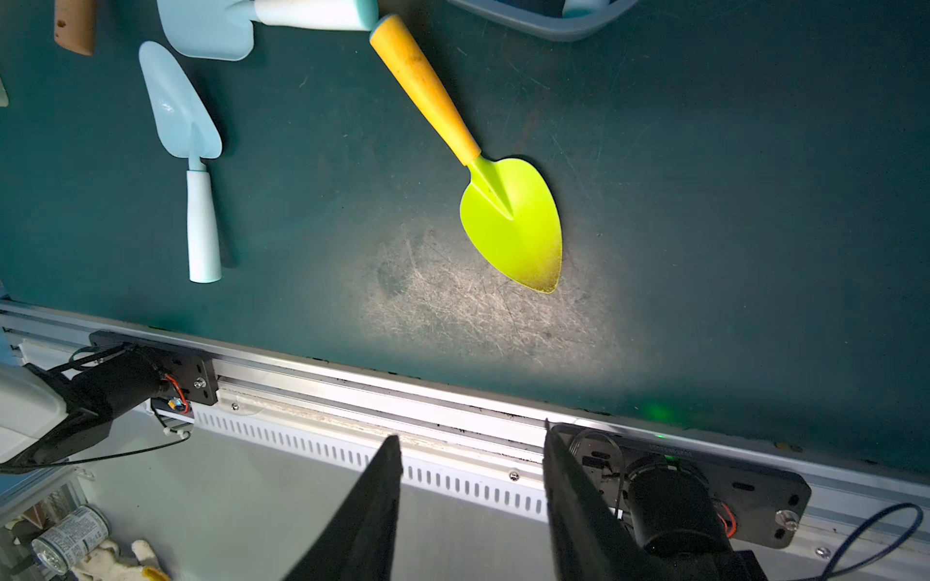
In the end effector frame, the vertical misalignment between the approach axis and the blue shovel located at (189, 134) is 2.4 inches up.
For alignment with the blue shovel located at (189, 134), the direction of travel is left.
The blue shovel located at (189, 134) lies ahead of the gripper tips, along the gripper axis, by 10.4 inches.
